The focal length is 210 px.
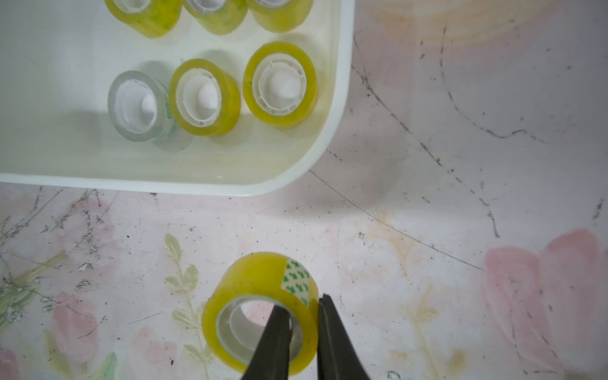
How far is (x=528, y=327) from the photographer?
15.1 centimetres

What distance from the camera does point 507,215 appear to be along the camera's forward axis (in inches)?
5.70

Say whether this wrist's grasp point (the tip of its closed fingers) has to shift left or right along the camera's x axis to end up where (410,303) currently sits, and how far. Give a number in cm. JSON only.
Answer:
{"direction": "right", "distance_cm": 8.3}

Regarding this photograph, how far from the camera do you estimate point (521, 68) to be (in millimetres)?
134

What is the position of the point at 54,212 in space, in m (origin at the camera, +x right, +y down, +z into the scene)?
(-0.239, 0.024, 0.206)

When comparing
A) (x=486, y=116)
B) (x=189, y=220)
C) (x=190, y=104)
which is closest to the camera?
(x=486, y=116)

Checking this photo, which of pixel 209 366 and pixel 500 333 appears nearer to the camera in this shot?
pixel 500 333

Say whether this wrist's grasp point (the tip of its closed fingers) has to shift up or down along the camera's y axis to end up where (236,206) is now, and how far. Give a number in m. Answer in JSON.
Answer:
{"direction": "up", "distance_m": 0.035}

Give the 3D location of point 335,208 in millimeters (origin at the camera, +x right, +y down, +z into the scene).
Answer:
(26, 15, 162)

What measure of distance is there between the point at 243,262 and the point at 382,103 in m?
0.131

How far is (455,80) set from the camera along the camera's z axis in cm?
14.0

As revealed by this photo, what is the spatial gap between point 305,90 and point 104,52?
17.4 centimetres

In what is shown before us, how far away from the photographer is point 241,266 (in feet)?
0.264

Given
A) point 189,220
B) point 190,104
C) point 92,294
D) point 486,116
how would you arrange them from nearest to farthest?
point 486,116
point 190,104
point 189,220
point 92,294

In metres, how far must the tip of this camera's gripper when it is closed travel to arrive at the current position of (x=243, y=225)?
0.096

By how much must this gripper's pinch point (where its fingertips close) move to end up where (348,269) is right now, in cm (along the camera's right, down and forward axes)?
(3.7, 0.9, 7.1)

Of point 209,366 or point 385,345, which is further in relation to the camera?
point 209,366

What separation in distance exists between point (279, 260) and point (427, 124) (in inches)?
5.20

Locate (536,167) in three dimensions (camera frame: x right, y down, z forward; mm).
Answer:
(154, -12, 139)

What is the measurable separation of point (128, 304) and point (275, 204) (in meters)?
0.177

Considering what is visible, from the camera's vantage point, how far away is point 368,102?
150mm

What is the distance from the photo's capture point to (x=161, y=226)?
189 mm

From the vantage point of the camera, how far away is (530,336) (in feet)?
0.498

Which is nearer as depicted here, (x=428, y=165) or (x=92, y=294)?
(x=428, y=165)

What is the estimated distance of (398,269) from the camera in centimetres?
16.0

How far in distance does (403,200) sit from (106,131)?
24.9 cm

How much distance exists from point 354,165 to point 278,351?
12.2cm
